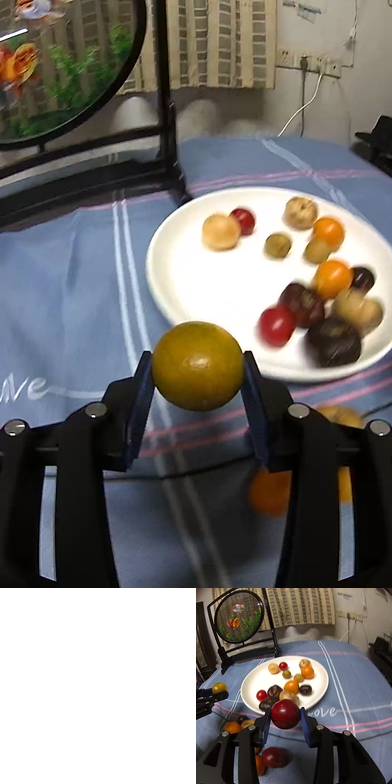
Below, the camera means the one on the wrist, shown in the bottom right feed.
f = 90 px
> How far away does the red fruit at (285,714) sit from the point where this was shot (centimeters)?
10.1
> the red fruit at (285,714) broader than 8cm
no
